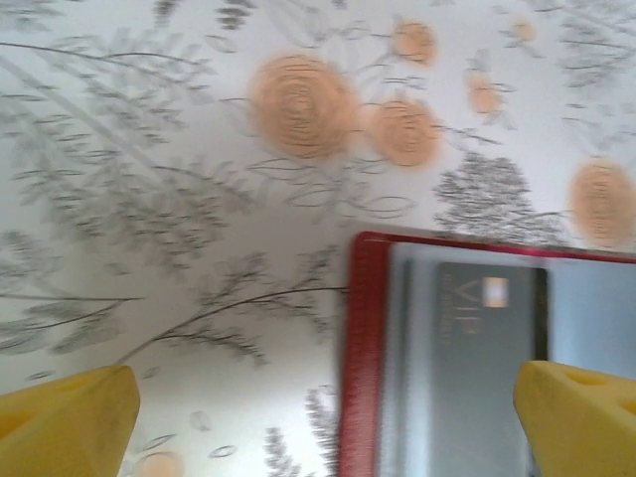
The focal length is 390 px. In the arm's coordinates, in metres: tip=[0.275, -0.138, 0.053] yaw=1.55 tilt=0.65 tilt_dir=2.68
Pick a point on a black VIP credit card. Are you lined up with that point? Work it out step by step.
Black VIP credit card: at (491, 308)
Going straight down, the gripper lands at: (291, 354)
Offset right in the picture ≈ 0.083 m
Offset up in the picture ≈ 0.013 m
Picture right, in the arm's axes = (cos(yaw), sin(yaw)) = (cos(1.55), sin(1.55)) = (0.021, 1.000)
Picture up, in the arm's axes = (-sin(yaw), cos(yaw)) = (-1.000, 0.021)
Move = offset right · picture right + offset up · picture up = 0.083 · (0.021, 1.000) + 0.013 · (-1.000, 0.021) = (-0.011, 0.083) m
Target = tip + move = (0.275, -0.138) + (-0.011, 0.083) = (0.264, -0.055) m
Distance to move = √((-0.011)² + 0.083²) = 0.084 m
Lined up (within 0.02 m)? 0.084 ≥ 0.02, so no
